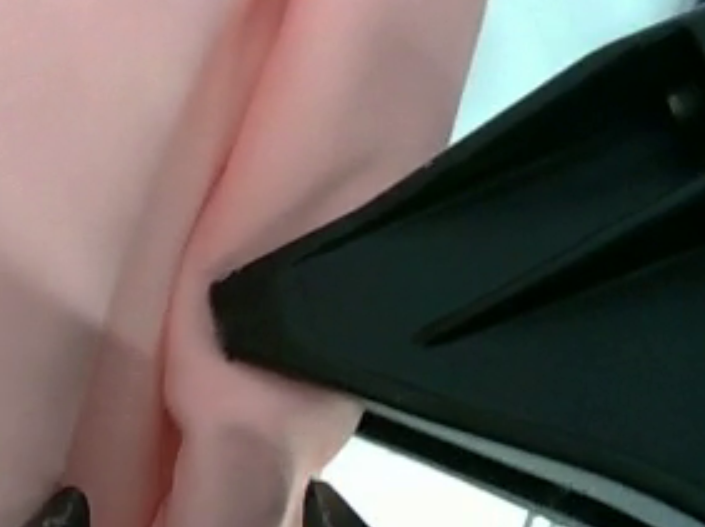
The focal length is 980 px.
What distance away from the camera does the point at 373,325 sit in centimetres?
14.5

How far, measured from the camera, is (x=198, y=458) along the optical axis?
0.15m

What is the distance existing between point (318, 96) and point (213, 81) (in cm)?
1.8

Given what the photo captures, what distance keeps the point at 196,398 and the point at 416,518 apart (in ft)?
0.34

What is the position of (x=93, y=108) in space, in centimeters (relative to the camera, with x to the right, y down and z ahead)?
(-3.9, -2.4, 14.8)

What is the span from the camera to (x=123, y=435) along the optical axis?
0.511 ft

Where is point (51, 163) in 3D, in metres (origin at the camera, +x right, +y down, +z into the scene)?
(-0.044, -0.015, 0.142)

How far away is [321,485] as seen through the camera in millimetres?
148

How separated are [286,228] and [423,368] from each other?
1.62 inches

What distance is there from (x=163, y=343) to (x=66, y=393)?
0.02 metres

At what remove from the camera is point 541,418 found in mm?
131

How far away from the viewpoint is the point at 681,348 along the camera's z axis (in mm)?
131

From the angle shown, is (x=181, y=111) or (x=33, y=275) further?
(x=181, y=111)

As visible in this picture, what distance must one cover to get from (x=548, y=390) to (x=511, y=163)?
0.117 ft

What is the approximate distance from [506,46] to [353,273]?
0.13 meters

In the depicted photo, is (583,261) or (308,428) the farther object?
(308,428)

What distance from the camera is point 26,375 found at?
5.50 inches

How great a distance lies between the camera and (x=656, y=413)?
128 millimetres

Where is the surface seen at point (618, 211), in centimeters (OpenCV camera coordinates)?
(3.6, -0.7, 14.4)

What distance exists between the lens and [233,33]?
0.569ft
